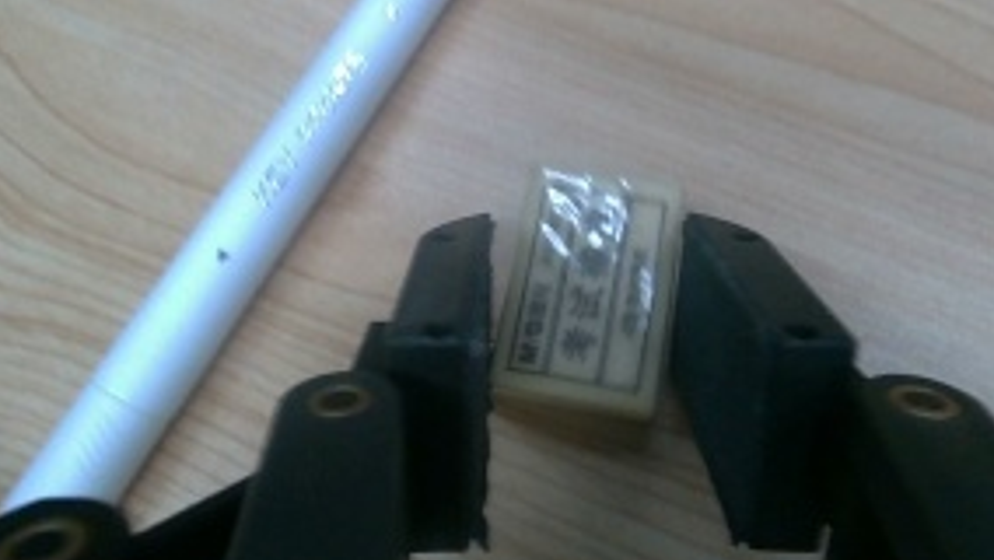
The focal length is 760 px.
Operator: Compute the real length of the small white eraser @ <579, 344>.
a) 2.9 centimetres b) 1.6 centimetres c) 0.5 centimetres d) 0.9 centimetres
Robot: a
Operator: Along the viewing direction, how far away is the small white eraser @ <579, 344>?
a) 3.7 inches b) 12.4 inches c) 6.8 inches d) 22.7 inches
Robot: a
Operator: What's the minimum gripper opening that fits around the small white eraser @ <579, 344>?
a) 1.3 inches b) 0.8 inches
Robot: b
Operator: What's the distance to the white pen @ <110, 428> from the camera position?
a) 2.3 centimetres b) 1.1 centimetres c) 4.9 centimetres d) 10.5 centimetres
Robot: d
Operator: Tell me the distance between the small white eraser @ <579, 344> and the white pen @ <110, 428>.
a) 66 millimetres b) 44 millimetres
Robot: a
